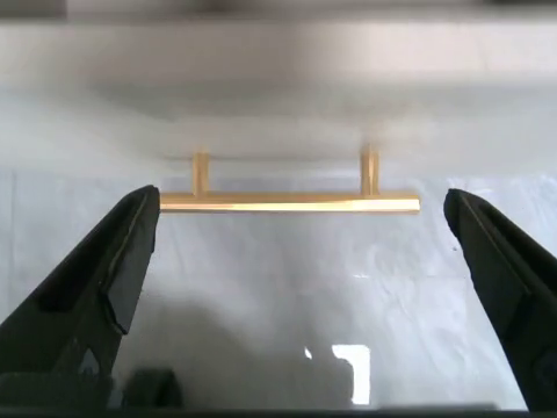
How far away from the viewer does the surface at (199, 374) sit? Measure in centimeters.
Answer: Approx. 29.4 cm.
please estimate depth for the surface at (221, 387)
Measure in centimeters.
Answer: Approx. 29.4 cm.
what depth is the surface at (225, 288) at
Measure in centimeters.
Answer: Approx. 29.1 cm.
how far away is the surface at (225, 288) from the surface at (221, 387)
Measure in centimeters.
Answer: Approx. 7.8 cm.
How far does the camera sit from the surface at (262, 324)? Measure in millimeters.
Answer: Approx. 291 mm.
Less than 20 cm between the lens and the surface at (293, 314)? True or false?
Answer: False.
